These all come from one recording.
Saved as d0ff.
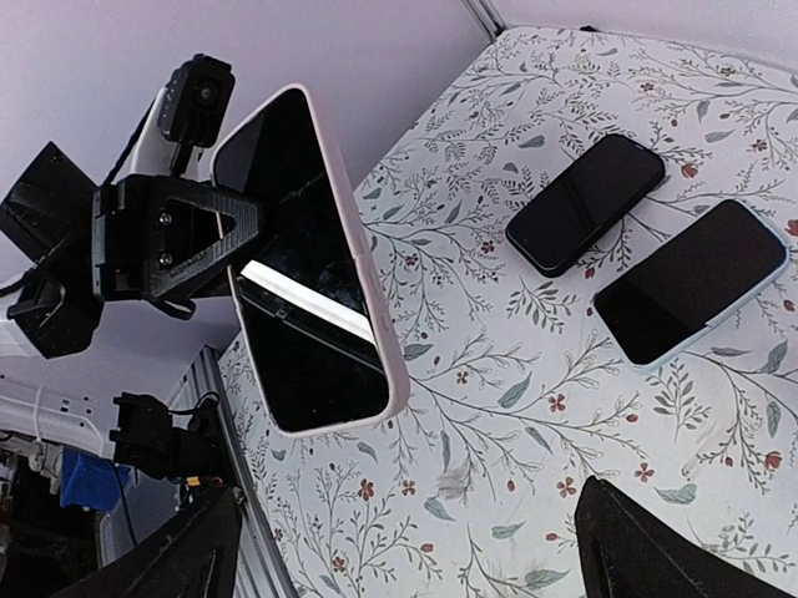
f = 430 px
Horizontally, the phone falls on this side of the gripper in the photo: right
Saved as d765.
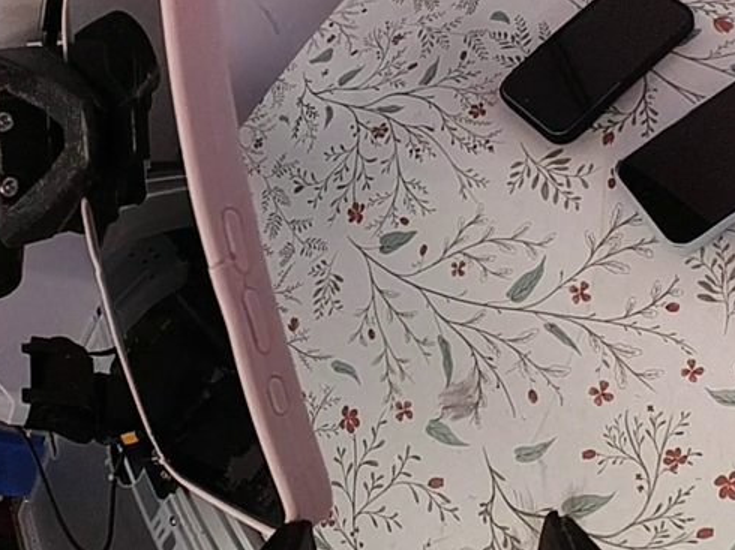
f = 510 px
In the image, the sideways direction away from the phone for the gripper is left.
